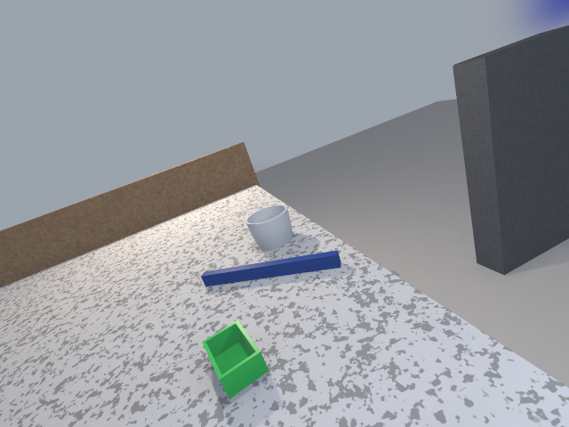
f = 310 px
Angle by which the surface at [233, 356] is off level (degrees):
0
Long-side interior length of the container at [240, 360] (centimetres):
7.0
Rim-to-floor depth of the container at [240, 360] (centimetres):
2.6
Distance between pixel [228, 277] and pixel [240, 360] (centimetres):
20.7
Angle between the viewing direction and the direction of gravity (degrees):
71
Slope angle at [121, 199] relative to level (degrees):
90
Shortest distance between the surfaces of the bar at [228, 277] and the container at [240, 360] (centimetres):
14.0
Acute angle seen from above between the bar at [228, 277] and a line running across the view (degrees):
14
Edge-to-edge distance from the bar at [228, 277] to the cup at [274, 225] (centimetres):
8.5
